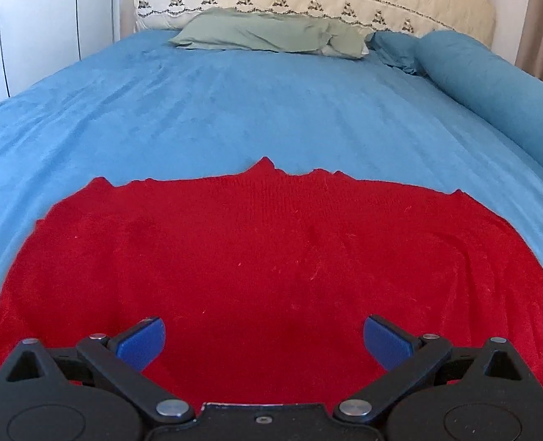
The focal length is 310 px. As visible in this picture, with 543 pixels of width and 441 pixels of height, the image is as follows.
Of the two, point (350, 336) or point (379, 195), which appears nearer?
point (350, 336)

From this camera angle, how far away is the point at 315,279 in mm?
202

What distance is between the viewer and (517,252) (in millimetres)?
244

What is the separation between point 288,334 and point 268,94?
452mm

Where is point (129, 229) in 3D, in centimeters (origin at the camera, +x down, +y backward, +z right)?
(0.5, -21.7, -10.7)

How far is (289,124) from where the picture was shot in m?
0.41

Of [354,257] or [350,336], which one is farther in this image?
[354,257]

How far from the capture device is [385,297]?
0.635 feet

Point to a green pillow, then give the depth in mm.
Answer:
[268, 37], 919 mm

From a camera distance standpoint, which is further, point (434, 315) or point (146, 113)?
point (146, 113)

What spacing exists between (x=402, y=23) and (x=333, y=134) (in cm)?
125.3

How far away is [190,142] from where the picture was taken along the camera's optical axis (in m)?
0.34

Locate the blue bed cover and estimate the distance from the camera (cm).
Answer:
(268,105), 46.2 cm

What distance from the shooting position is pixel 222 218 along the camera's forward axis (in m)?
0.24

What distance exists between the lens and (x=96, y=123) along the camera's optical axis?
37.1 cm

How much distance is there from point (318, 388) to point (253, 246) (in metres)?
0.11

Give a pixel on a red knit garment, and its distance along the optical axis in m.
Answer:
[268,259], 0.211 m

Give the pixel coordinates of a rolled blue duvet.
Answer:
(517, 97)

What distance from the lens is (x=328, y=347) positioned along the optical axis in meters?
0.16

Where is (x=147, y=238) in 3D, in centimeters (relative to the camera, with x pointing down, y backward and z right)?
(1.2, -21.2, -9.0)

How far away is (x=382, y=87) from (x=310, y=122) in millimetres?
385
